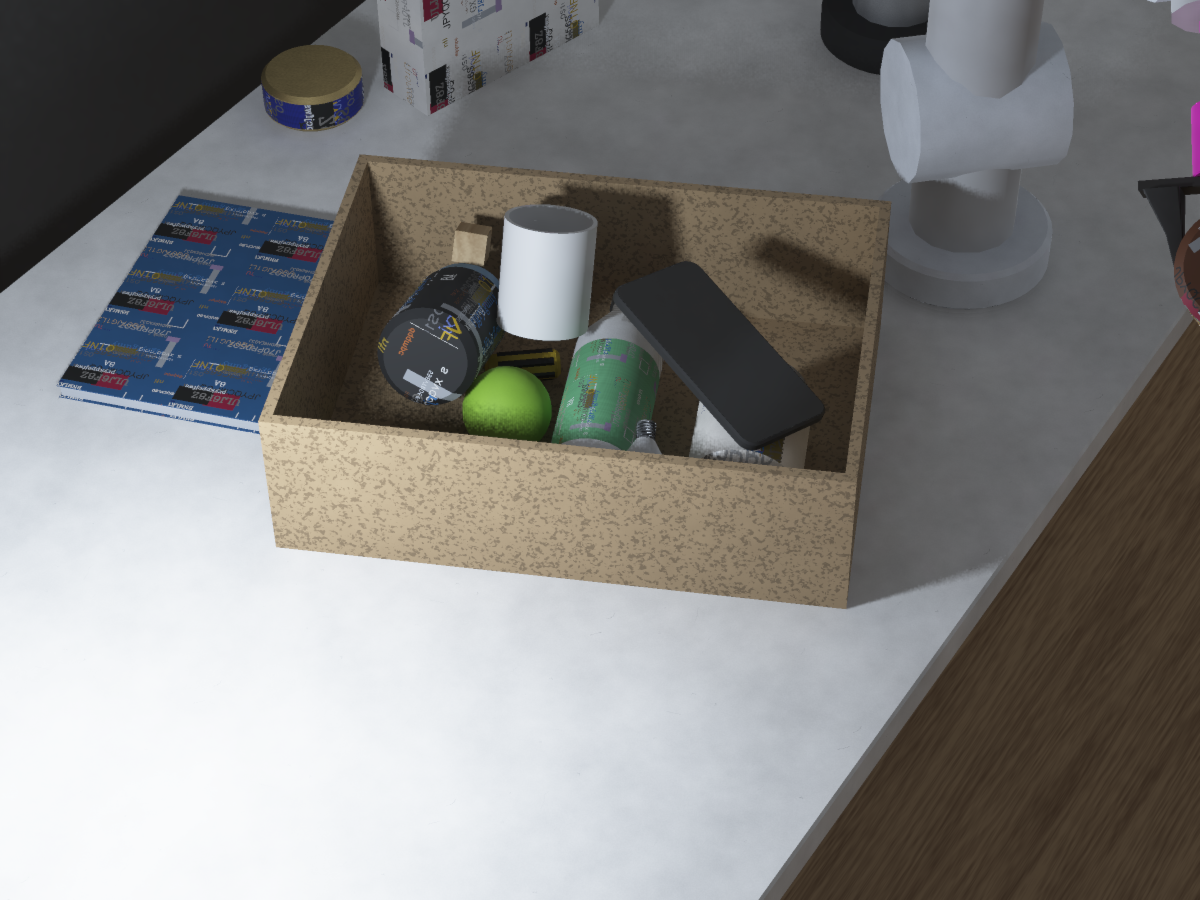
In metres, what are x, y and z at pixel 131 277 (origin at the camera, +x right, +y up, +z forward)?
(-0.365, 0.134, 1.968)

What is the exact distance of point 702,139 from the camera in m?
2.11

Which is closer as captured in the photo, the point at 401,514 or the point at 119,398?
the point at 401,514

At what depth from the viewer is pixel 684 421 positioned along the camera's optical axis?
1.85 meters

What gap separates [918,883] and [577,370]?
3.409ft

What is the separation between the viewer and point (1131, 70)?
2177mm

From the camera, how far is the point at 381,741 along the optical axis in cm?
163.9

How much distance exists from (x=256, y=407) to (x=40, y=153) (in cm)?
43.1

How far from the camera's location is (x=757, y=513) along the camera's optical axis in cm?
167.1

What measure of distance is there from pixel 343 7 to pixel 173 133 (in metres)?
0.26

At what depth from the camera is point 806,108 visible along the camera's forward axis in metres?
2.14

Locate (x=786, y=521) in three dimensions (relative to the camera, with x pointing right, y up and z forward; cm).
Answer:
(12.4, -4.7, 167.2)

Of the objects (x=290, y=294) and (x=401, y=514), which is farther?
(x=290, y=294)

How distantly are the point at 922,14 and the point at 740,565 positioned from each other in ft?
2.19

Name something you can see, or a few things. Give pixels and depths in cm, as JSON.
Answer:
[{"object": "phone", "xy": [719, 355], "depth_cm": 175.3}, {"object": "mug", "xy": [546, 272], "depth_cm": 178.4}]

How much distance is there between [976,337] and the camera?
1924mm

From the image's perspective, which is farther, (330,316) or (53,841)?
(330,316)

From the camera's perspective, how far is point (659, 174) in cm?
207.7
